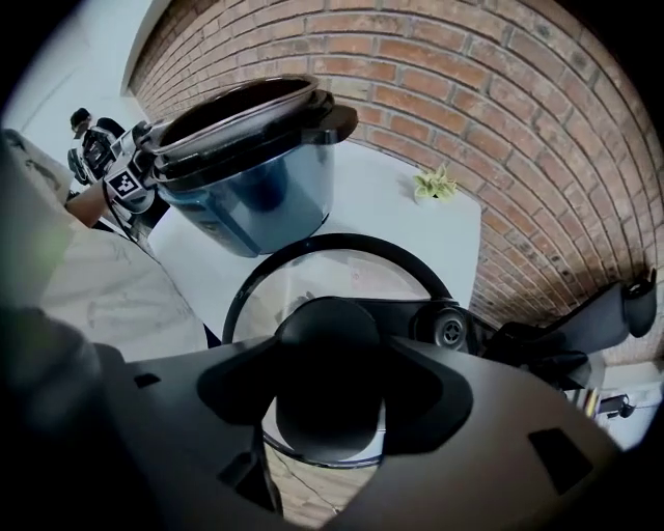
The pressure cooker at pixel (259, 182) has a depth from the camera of 0.125 meters.
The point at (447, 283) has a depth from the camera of 0.245 meters.
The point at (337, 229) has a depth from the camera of 0.286 meters.
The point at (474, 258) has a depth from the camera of 0.262 meters.
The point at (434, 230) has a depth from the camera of 0.286 meters.
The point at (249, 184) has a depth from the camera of 0.121 meters.
